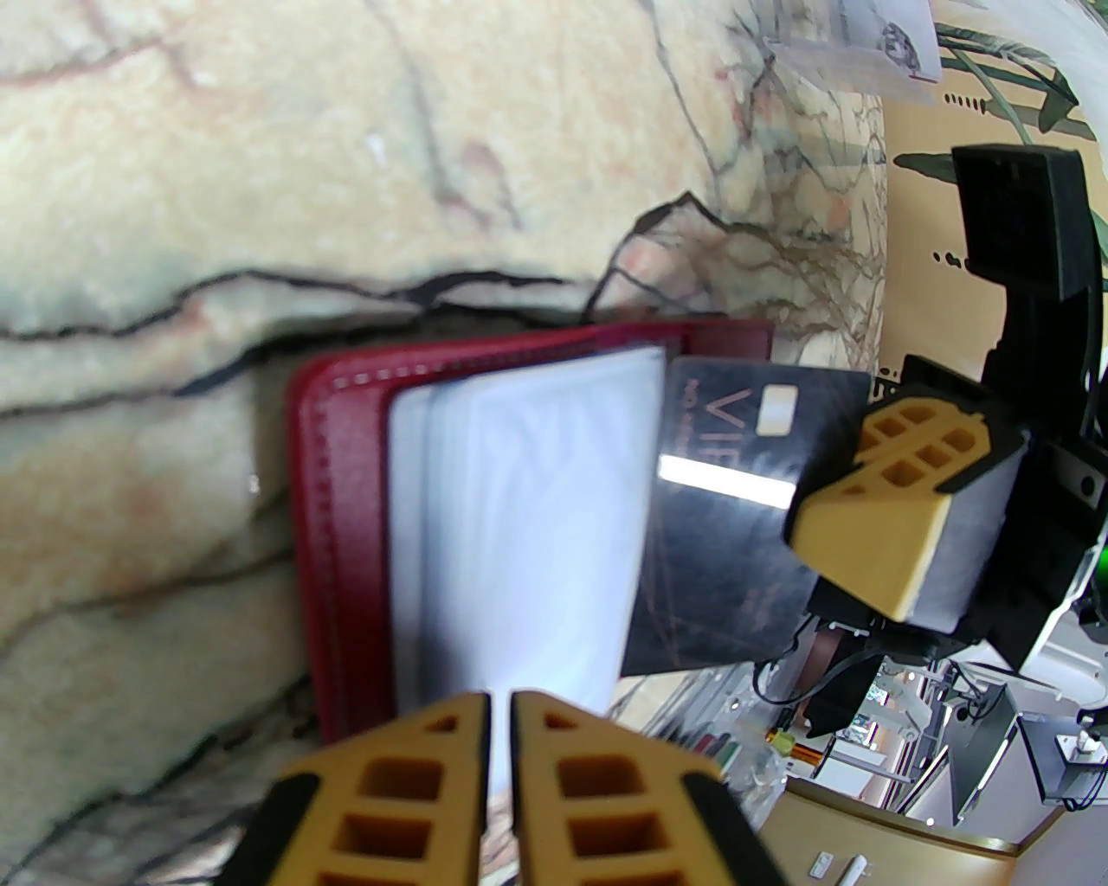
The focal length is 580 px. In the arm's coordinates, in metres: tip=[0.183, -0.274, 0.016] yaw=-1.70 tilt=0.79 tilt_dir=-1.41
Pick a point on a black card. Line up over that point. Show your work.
Black card: pixel (724, 592)
Where the gripper would land: (464, 687)
Error right in the picture: about 0.068 m
Error up in the picture: about -0.004 m
Picture right, in the arm's axes = (cos(yaw), sin(yaw)) = (cos(-1.70), sin(-1.70)) = (-0.129, -0.992)
Picture up, in the arm's axes = (-sin(yaw), cos(yaw)) = (0.992, -0.129)
Move = error right * picture right + error up * picture up = 0.068 * (-0.129, -0.992) + (-0.004) * (0.992, -0.129) = (-0.013, -0.067) m
Target = tip + move = (0.183, -0.274) + (-0.013, -0.067) = (0.170, -0.341) m
Distance to move = sqrt((-0.013)^2 + (-0.067)^2) = 0.068 m
Lined up before the move (within 0.02 m)? 0.068 >= 0.02, so no
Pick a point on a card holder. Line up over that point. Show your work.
Card holder: pixel (340, 398)
Where the gripper would land: (464, 687)
Error right in the picture: about -0.018 m
Error up in the picture: about 0.053 m
Picture right, in the arm's axes = (cos(yaw), sin(yaw)) = (cos(-1.70), sin(-1.70)) = (-0.129, -0.992)
Picture up, in the arm's axes = (-sin(yaw), cos(yaw)) = (0.992, -0.129)
Move = error right * picture right + error up * picture up = -0.018 * (-0.129, -0.992) + 0.053 * (0.992, -0.129) = (0.055, 0.011) m
Target = tip + move = (0.183, -0.274) + (0.055, 0.011) = (0.238, -0.263) m
Distance to move = sqrt(0.055^2 + 0.011^2) = 0.056 m
Lined up before the move (within 0.02 m)? 0.056 >= 0.02, so no
